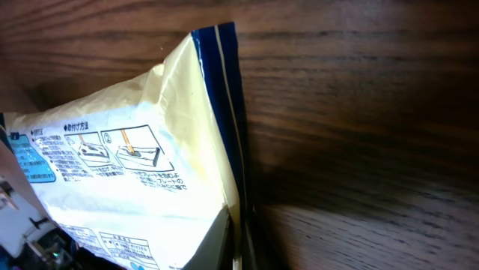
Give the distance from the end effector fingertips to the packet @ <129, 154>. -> About 53 mm.
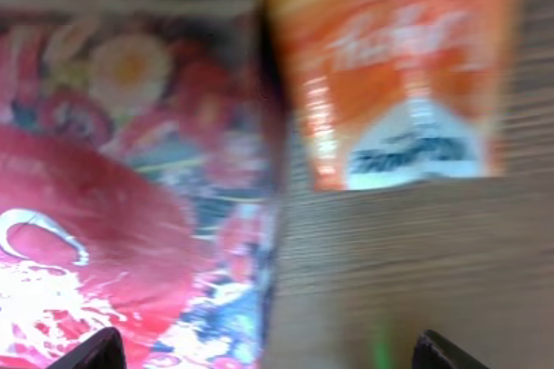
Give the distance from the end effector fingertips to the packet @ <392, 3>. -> About 73 mm.
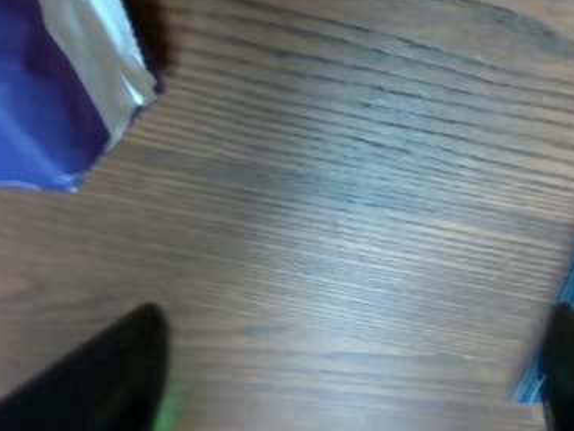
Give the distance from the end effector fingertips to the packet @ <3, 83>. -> About 79 mm.
